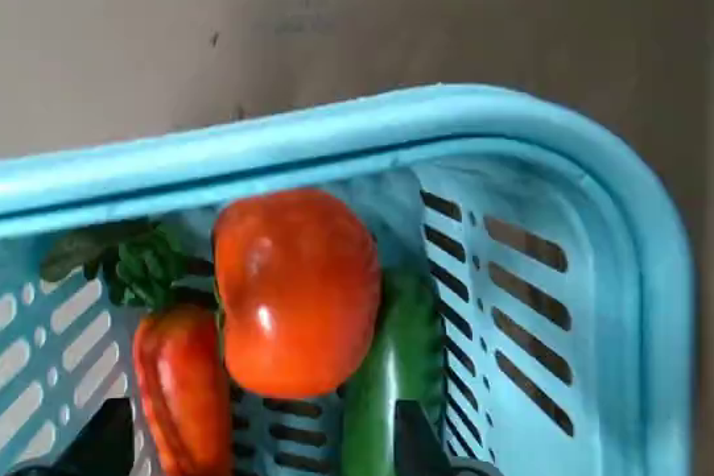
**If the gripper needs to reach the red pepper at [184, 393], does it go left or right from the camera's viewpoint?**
left

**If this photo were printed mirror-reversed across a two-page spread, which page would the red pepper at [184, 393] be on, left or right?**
right

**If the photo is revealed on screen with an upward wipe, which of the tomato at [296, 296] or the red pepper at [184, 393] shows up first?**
the red pepper

